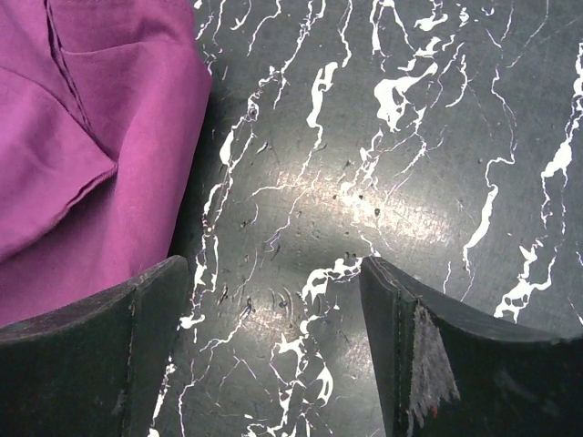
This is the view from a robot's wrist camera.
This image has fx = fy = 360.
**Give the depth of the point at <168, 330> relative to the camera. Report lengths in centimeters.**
Its depth is about 12.4 cm.

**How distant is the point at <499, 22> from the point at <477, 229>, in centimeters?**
Around 15.2 cm.

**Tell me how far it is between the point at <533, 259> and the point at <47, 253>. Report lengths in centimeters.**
33.6 cm or so.

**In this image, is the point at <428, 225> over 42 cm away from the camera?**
nope

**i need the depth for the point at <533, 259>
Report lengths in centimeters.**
The camera is 25.0 cm from the point at <533, 259>.

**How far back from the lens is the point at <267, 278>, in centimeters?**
27.4 cm or so.

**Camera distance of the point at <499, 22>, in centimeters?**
It's about 25.7 cm away.

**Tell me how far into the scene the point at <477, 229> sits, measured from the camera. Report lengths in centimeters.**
Roughly 25.6 cm.

